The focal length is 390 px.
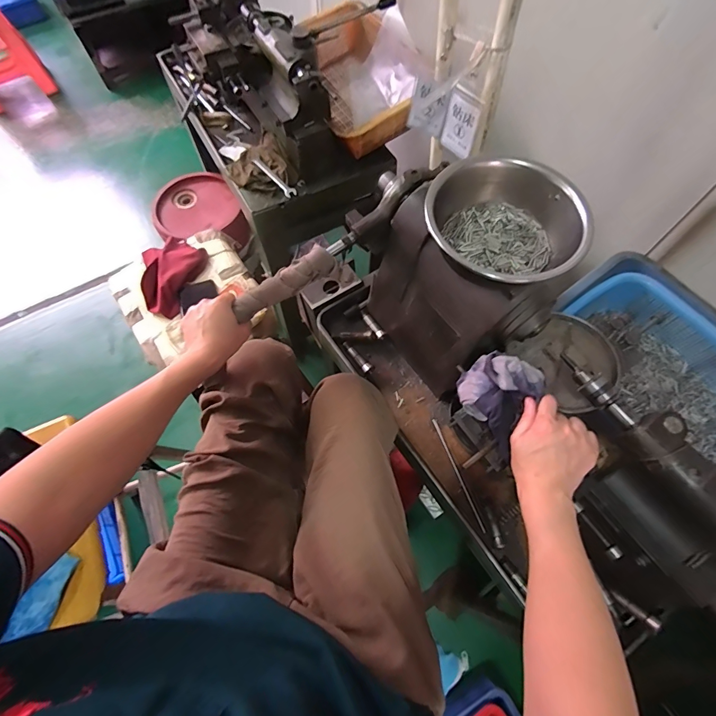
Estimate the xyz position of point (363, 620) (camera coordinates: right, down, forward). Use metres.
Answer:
(0.005, 0.267, 0.401)

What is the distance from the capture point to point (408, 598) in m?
0.427

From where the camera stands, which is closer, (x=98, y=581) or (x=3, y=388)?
(x=98, y=581)

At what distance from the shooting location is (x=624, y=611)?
57.5 centimetres

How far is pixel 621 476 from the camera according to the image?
0.502 metres

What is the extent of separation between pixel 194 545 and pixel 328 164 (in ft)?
2.708

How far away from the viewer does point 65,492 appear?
12.49 inches

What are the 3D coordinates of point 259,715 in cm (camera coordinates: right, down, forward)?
(-6.0, 21.9, 24.2)

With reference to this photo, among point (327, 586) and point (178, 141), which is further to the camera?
point (178, 141)

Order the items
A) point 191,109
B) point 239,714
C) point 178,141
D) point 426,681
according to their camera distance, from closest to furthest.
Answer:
1. point 239,714
2. point 426,681
3. point 191,109
4. point 178,141

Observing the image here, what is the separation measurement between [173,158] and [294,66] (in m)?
1.586

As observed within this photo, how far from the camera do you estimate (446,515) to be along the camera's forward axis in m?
1.241

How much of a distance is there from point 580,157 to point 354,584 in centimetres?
85.6

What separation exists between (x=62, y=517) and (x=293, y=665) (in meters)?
0.218

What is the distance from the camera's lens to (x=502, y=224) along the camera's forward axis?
1.645 ft

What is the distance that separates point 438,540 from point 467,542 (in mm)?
86

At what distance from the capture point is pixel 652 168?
0.718 m

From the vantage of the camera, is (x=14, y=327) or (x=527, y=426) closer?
(x=527, y=426)

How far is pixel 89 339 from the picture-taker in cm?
152.3

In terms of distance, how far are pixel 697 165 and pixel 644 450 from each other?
53.8 centimetres

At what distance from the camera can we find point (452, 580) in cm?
117.7

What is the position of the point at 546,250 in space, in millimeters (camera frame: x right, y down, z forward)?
(233, -132, 487)

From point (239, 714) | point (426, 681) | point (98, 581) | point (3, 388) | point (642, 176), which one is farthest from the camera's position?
point (3, 388)
